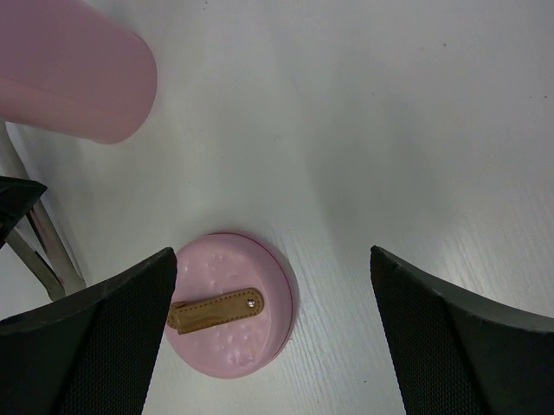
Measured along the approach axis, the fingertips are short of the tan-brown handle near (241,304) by 2.0 centimetres.
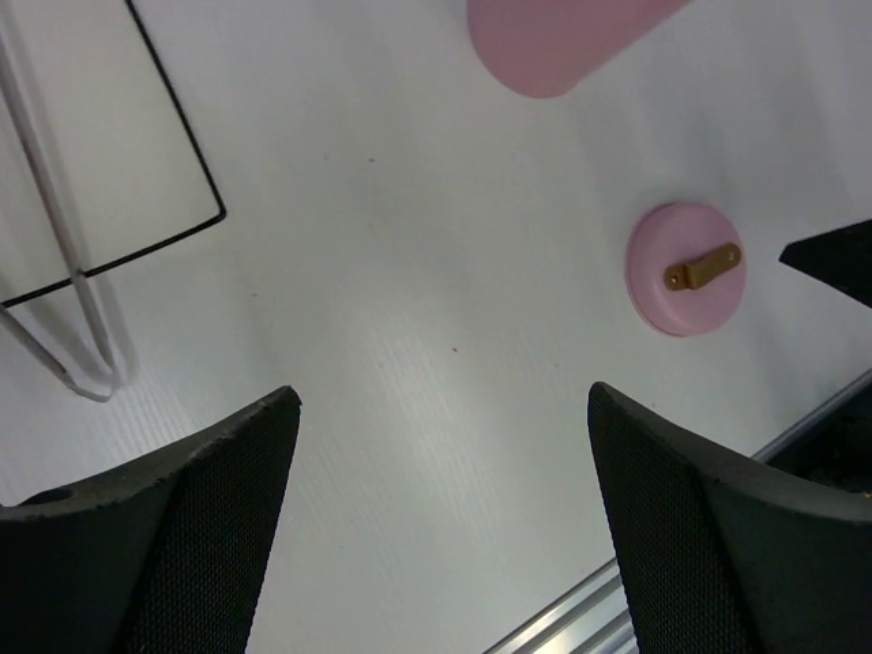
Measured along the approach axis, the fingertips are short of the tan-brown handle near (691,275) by 20.4 centimetres.
